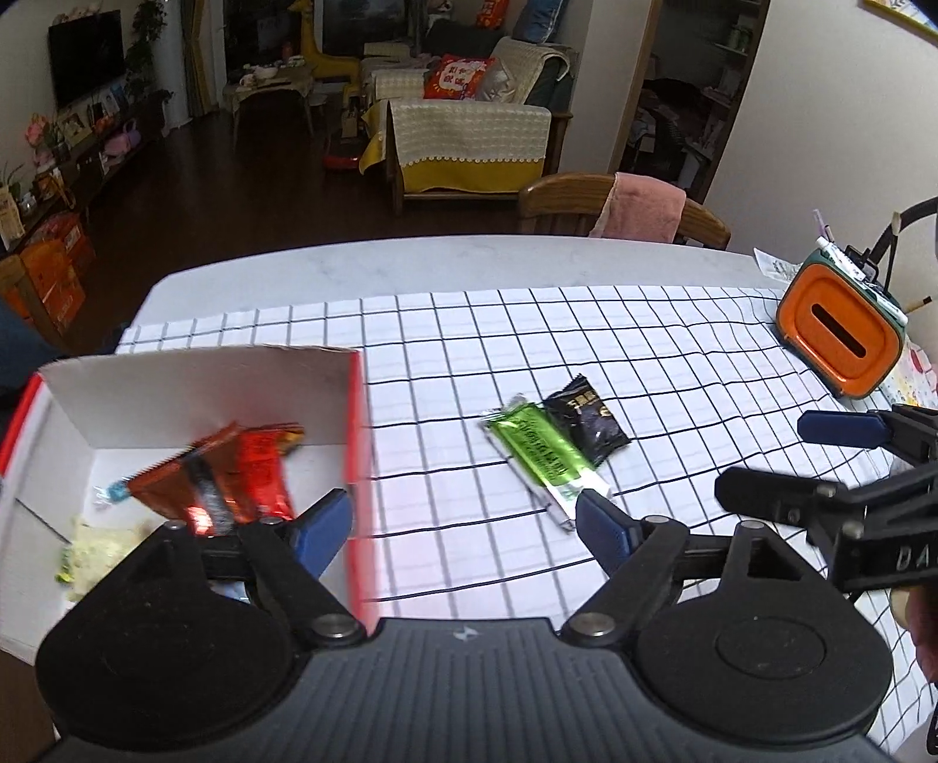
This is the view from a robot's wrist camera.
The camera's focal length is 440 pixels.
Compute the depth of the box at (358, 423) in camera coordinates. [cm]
Estimated at 24.2 cm.
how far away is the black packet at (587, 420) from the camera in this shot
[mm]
It's roughly 347 mm from the lens.
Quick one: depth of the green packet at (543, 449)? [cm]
Looks like 33.6 cm.
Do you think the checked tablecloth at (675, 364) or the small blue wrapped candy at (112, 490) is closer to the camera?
That would be the small blue wrapped candy.
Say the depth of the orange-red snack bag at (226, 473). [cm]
It's roughly 22.7 cm from the lens.
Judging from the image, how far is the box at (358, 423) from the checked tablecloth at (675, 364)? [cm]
approx 35.7 cm
